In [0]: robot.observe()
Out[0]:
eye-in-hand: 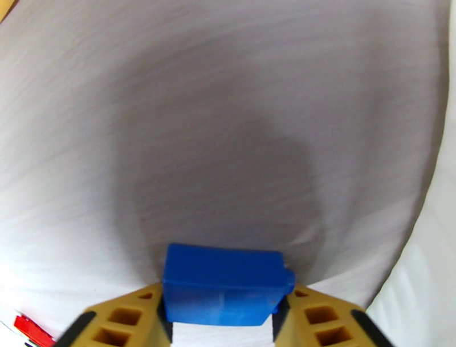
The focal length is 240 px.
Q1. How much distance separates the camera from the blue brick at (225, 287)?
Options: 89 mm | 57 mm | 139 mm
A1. 57 mm

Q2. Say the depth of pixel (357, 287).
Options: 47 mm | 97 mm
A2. 97 mm

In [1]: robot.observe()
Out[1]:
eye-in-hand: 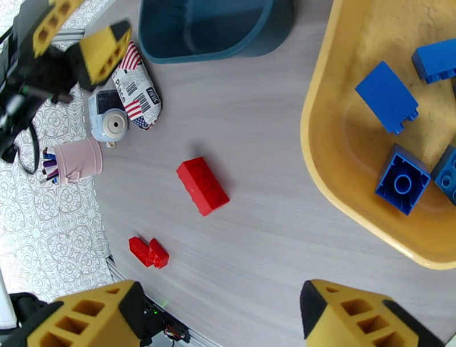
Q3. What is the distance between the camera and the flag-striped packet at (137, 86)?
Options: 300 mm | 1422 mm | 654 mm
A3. 300 mm

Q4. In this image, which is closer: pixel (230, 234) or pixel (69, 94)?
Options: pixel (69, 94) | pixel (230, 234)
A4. pixel (69, 94)

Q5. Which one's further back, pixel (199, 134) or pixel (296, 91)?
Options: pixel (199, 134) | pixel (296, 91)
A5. pixel (199, 134)

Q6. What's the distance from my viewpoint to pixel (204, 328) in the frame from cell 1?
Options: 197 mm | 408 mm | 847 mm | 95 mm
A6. 408 mm

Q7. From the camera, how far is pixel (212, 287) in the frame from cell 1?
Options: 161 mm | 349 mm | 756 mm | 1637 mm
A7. 349 mm

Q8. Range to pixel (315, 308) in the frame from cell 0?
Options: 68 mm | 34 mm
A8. 68 mm

